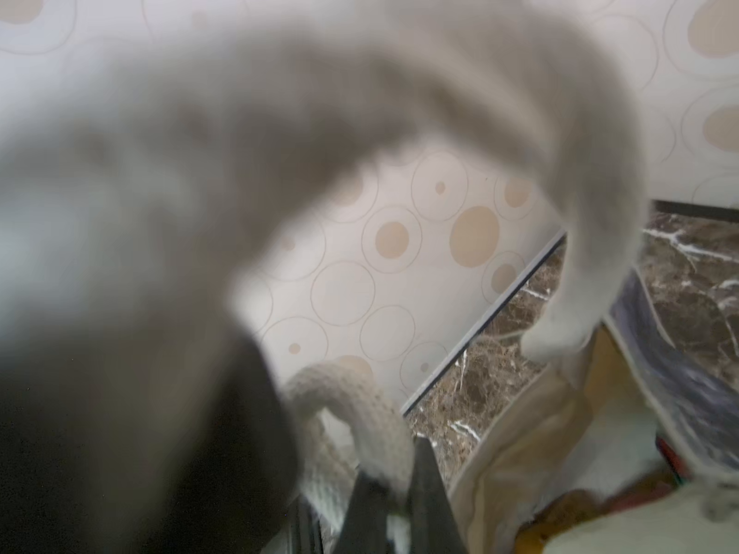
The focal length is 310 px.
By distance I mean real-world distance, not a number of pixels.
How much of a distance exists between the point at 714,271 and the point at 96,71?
72.2 centimetres

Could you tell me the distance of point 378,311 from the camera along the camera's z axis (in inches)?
20.92

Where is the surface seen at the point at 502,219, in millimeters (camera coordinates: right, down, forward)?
(247, -100, 546)

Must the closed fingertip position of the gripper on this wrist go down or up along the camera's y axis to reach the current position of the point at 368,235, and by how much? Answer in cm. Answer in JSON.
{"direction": "up", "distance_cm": 11.1}

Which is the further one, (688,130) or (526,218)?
(526,218)

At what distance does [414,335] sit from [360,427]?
502mm

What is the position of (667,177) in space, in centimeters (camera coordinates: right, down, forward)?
(44.5, -13.9, 41.7)

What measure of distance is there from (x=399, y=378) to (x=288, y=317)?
23.8 cm

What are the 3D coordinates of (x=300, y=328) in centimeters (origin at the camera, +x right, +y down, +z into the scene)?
(-10.6, 7.6, 50.2)

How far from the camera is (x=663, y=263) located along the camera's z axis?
1.229 feet

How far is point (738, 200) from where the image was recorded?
0.36 m

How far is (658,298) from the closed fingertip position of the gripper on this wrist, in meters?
0.44

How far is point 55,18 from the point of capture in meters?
0.33

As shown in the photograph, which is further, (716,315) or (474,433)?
(474,433)

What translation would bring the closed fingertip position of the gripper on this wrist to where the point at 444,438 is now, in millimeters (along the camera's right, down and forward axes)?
(105, 178, 362)

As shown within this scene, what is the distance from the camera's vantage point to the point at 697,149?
36.0 cm

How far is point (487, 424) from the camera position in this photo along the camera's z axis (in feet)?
1.38

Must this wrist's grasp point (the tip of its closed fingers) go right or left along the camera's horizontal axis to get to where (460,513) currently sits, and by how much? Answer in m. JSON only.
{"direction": "right", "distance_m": 0.036}

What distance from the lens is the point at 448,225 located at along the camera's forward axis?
1.703ft

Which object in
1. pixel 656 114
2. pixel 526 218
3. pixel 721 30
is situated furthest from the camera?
pixel 526 218

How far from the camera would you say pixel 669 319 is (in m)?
0.34

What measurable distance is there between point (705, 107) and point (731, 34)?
3.08 inches

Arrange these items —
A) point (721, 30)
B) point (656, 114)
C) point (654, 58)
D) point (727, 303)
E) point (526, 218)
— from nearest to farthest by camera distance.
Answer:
1. point (721, 30)
2. point (727, 303)
3. point (654, 58)
4. point (656, 114)
5. point (526, 218)

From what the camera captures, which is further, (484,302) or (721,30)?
(484,302)

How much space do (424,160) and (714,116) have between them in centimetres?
35.2

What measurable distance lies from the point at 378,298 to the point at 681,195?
0.49 meters

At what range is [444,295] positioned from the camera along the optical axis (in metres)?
0.56
